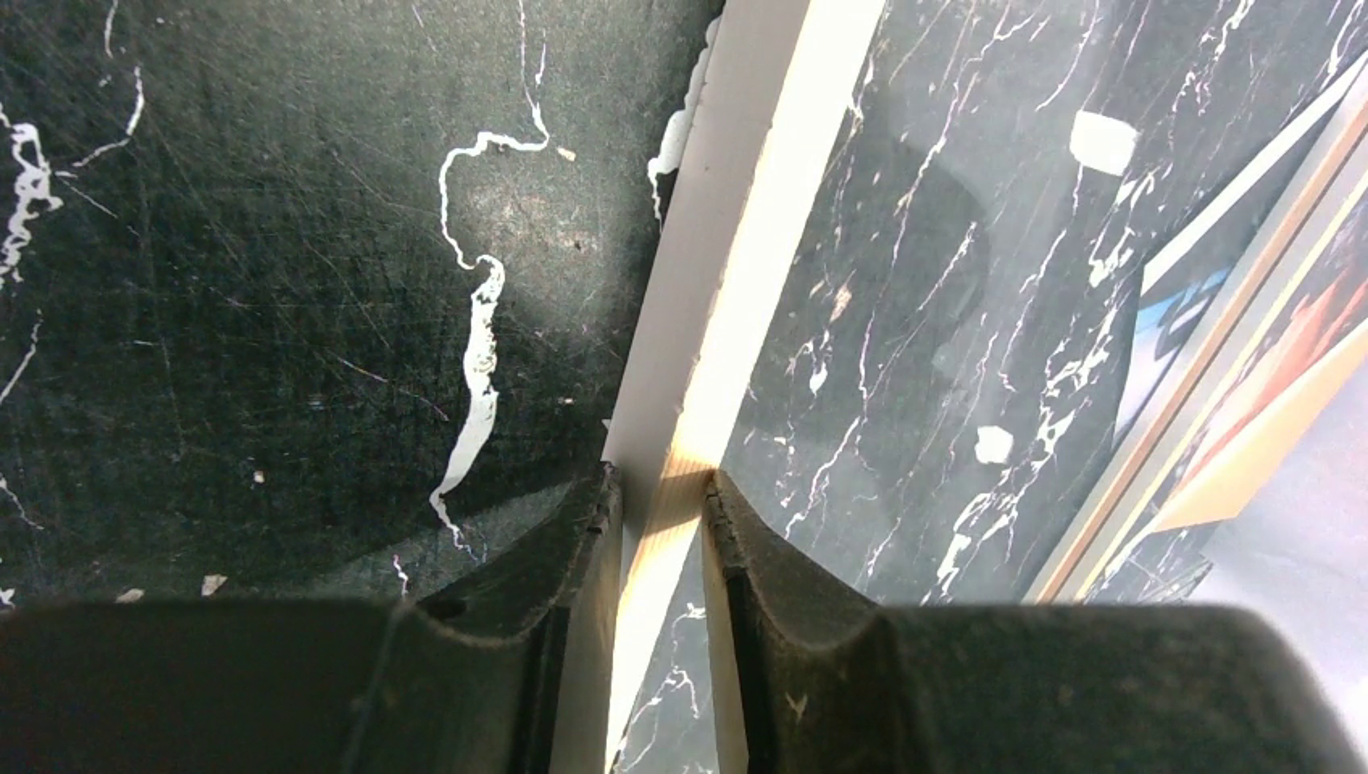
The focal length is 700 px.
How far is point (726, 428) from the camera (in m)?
0.14
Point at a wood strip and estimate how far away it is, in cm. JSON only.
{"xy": [791, 47], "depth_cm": 10.6}
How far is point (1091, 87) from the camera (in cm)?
18.4
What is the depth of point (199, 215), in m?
0.09
